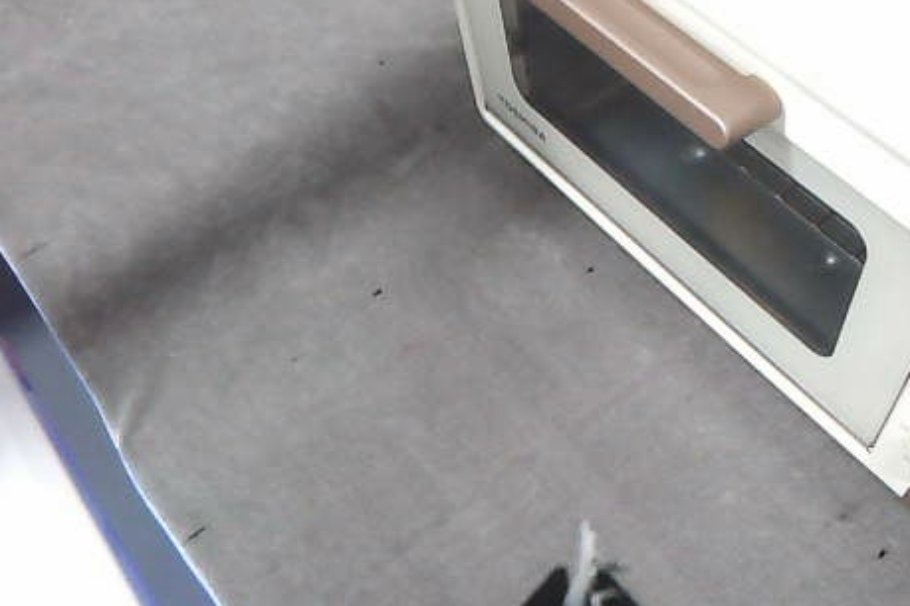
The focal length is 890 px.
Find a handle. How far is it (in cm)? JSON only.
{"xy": [718, 101], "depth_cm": 29.2}
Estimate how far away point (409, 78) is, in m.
0.57
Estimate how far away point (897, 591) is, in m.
0.41
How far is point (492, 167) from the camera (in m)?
0.53
